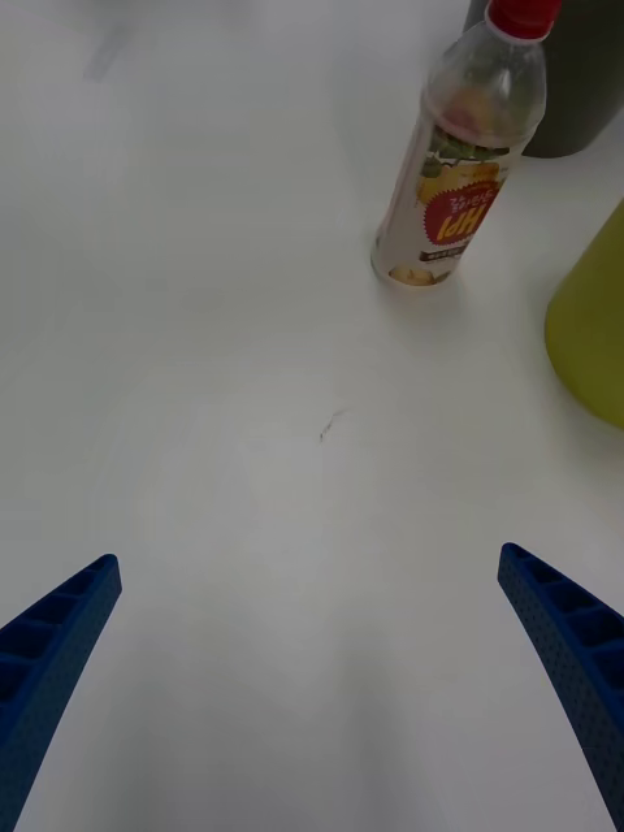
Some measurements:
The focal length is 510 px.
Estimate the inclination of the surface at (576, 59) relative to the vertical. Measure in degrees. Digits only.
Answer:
9
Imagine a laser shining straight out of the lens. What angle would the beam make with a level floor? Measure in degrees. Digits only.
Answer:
67
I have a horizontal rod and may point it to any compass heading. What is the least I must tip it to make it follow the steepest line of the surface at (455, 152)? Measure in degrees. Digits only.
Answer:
85
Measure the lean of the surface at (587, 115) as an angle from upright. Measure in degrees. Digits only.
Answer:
4
